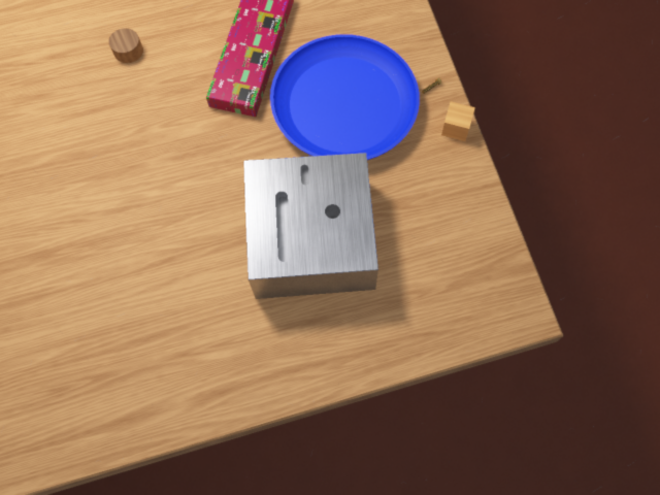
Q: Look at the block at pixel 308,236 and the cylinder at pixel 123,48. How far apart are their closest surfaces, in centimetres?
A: 22.3
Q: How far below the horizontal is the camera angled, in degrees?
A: 69
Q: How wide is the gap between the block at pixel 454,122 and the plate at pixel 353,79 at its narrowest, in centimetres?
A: 3.3
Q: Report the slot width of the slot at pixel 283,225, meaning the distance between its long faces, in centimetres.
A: 1.3
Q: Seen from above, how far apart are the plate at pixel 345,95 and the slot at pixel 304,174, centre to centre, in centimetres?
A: 13.1
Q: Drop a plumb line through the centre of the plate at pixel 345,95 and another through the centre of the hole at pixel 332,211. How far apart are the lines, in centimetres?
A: 16.7
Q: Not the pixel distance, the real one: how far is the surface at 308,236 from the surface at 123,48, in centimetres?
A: 34.5
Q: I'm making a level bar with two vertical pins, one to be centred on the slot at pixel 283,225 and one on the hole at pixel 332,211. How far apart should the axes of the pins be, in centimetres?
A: 5.3
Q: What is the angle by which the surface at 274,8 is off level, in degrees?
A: 0
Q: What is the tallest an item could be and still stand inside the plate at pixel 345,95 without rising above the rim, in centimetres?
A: 1.7
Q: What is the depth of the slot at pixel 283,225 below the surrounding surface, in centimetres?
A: 1.4
